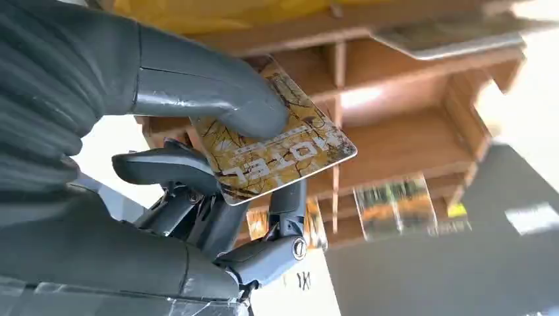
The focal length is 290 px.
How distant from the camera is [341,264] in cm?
36.4

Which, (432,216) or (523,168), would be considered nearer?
(432,216)

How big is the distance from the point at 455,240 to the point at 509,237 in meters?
0.063

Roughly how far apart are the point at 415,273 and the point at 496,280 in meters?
0.087

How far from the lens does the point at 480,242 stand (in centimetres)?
35.7

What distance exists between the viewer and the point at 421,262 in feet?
1.156

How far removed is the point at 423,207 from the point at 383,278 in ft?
0.563

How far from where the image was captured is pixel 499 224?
367 mm

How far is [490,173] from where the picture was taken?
415 mm

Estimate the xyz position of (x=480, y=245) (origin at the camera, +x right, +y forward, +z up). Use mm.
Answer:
(252, 355, -107)

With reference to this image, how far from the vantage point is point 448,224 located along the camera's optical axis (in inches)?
14.84

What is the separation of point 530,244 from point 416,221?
0.248m

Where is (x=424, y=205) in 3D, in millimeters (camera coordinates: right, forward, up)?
(110, 216, -35)

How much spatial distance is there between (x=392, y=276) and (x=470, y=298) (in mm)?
84

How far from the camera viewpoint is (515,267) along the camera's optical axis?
13.11 inches

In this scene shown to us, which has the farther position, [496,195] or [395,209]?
[496,195]

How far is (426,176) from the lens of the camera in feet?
0.701

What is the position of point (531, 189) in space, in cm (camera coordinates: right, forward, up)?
(34.9, 39.2, -4.1)

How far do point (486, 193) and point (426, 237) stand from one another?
0.378 feet

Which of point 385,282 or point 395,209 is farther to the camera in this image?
point 385,282

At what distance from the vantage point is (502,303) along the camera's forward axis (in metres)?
0.313
